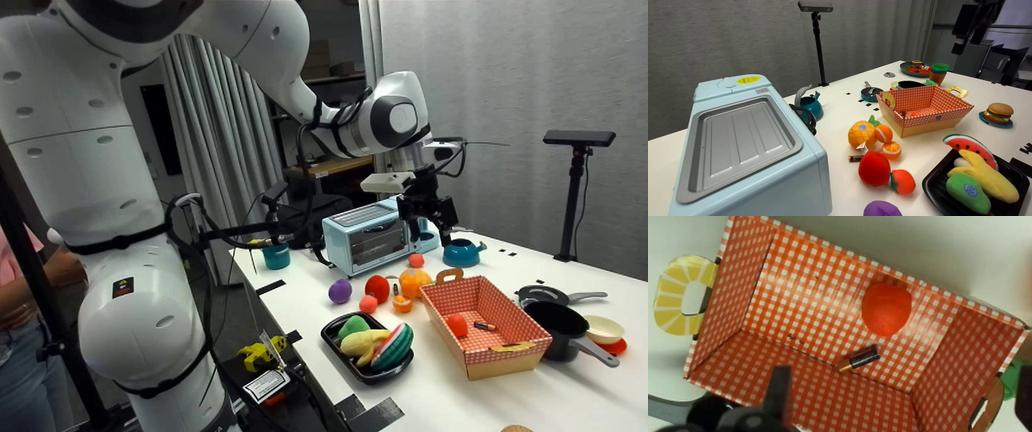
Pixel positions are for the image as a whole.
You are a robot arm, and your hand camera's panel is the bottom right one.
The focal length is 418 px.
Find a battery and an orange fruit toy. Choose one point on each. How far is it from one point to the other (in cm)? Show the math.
Battery: pixel (862, 357), depth ≈ 46.4 cm
Orange fruit toy: pixel (887, 310), depth ≈ 40.3 cm
Difference in the image plane ≈ 5.3 cm
Depth difference = 46.4 - 40.3 = 6.1 cm
Straight-line distance = √(difference in the image plane² + depth difference²) = √(5.3² + 6.1²) = 8.1 cm
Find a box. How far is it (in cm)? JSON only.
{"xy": [848, 409], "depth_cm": 44.3}
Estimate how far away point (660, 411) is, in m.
0.47
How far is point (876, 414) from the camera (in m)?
0.45
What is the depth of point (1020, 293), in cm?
43.0
